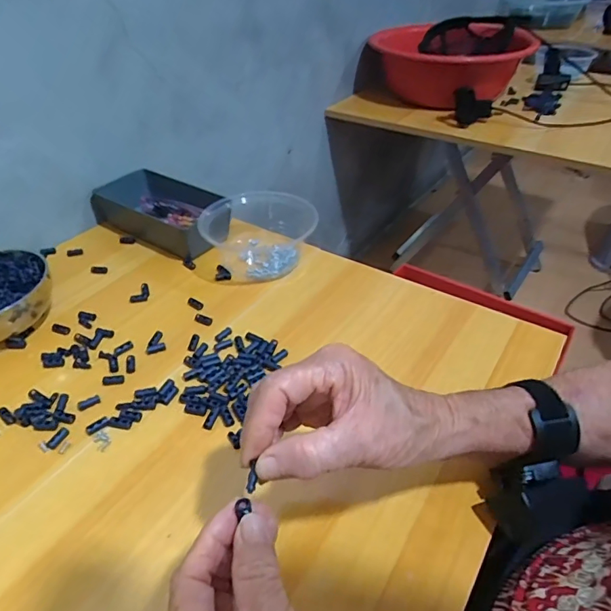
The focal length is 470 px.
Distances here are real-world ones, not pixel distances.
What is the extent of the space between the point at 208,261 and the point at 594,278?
47.09 inches

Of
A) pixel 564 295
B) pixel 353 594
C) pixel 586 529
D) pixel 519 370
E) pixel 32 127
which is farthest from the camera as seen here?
pixel 564 295

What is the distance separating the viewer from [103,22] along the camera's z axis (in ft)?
1.889

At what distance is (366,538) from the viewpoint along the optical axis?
328 mm

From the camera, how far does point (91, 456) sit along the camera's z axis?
0.382 metres

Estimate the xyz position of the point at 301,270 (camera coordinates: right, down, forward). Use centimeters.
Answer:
(-0.5, -4.2, 57.0)

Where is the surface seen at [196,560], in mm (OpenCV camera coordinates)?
(-53, 125, 231)

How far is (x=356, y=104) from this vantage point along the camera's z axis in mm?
1061

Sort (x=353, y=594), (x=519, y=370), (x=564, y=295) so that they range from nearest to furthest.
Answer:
1. (x=353, y=594)
2. (x=519, y=370)
3. (x=564, y=295)

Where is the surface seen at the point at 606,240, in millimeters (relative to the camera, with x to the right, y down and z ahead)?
(840, -182, 1317)

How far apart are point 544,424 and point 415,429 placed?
0.103 m

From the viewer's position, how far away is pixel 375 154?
1.315 m

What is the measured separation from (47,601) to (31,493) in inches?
3.29

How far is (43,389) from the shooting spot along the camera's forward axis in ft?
1.419

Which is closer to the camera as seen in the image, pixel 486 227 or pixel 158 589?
pixel 158 589

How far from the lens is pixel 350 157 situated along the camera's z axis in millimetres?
1309

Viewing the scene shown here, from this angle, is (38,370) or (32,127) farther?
(32,127)

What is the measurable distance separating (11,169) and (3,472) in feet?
1.169

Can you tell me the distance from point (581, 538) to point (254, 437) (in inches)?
9.88

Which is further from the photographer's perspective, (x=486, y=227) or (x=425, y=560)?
(x=486, y=227)

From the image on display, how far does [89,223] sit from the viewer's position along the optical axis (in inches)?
26.21

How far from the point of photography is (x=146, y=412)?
1.355 feet

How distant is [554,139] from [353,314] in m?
0.651
